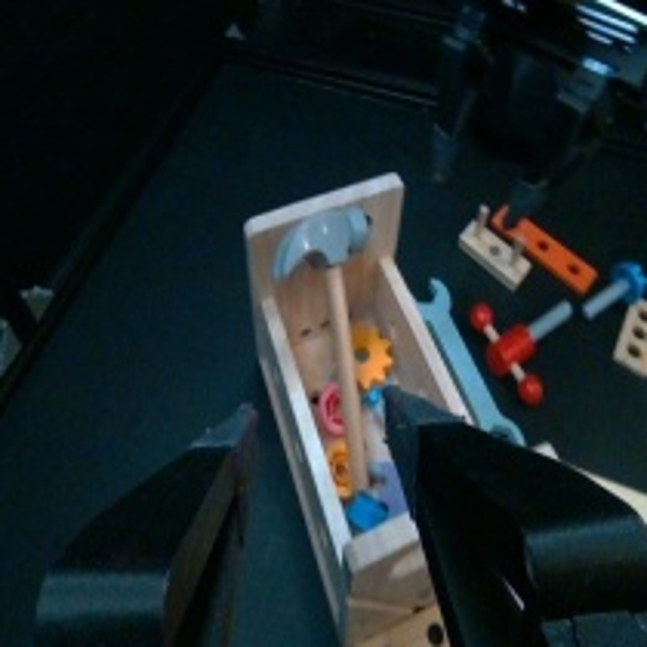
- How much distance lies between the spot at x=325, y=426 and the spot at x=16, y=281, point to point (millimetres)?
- 281 millimetres
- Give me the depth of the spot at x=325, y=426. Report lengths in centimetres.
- 39.0 centimetres
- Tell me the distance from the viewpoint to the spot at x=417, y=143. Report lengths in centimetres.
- 60.3 centimetres
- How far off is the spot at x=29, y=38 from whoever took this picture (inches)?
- 14.9 inches
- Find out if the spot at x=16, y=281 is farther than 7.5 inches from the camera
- yes
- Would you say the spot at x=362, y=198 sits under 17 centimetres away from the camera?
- no
